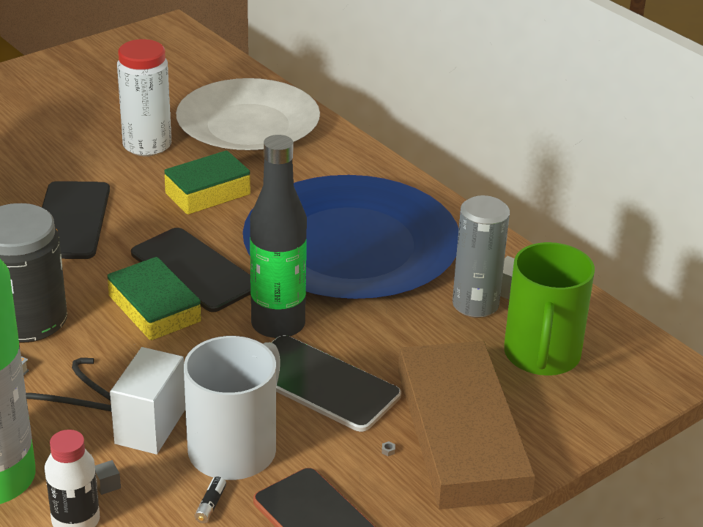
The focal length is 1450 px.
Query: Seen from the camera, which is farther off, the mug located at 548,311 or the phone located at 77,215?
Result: the phone
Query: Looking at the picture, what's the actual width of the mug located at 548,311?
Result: 0.3 feet
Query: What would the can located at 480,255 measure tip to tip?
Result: 0.5 feet
